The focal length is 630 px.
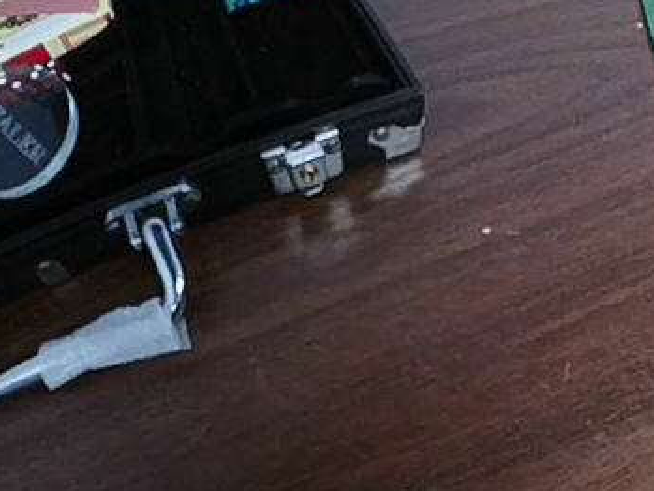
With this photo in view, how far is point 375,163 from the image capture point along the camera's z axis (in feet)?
0.777

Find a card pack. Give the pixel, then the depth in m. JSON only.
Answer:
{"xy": [34, 17], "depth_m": 0.279}

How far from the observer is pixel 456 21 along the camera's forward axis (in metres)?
0.275

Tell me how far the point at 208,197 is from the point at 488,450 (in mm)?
126

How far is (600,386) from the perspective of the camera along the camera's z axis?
183mm

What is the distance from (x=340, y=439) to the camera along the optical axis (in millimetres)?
186

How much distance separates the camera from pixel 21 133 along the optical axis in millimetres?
246

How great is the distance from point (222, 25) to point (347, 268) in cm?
12.3

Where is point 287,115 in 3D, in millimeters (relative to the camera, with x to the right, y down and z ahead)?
(-13, -44, 208)

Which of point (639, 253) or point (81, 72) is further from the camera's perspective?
point (81, 72)

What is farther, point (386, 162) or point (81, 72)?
point (81, 72)

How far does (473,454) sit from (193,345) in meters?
0.098

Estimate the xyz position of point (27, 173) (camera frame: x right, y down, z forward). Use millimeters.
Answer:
(-124, -32, 242)

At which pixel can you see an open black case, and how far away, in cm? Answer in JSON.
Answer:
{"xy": [340, 117], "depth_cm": 20.8}

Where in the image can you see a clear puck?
(14,135)

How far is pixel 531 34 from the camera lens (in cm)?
26.6

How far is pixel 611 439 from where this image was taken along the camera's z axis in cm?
17.4

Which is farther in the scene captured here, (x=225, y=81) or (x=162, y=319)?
(x=225, y=81)

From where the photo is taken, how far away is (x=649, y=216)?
0.212 m

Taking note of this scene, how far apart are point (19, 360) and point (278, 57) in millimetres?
157
